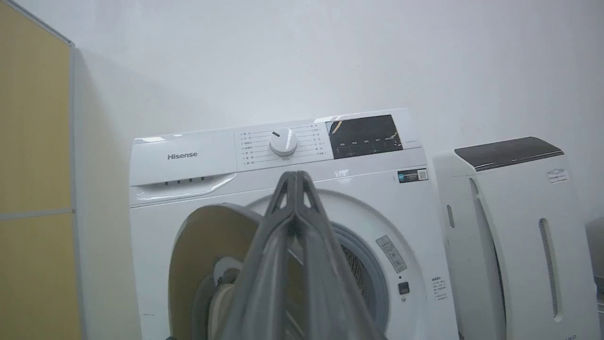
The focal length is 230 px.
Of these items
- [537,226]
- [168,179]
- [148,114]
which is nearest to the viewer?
[168,179]

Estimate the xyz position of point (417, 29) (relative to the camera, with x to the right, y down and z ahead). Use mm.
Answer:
(522, -600, 987)

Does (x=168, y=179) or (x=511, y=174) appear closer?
(x=168, y=179)

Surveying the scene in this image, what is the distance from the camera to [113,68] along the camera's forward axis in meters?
0.91

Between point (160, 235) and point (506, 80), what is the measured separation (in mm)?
1416

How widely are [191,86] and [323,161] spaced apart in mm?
742

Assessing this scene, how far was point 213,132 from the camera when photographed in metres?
0.46

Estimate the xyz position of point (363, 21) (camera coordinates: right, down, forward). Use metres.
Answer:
(0.280, -0.626, 0.980)

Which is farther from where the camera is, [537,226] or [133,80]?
[133,80]

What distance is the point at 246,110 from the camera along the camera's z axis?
930 mm

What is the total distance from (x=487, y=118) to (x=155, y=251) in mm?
1268

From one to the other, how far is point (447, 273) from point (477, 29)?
1.13m

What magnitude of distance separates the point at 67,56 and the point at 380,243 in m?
1.30

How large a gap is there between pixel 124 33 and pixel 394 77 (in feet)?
3.79

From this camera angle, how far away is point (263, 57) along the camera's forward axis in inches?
37.47

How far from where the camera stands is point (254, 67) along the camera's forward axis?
0.95 meters

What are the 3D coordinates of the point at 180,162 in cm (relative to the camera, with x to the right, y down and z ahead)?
(-22.8, -0.4, 43.9)

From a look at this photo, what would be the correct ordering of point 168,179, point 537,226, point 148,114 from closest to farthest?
point 168,179
point 537,226
point 148,114

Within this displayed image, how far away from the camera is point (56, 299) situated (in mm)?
743

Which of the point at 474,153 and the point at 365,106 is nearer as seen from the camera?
the point at 474,153

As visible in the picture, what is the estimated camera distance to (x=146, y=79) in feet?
3.01

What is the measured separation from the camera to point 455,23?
100.0 cm

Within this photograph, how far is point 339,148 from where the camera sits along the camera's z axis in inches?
18.68
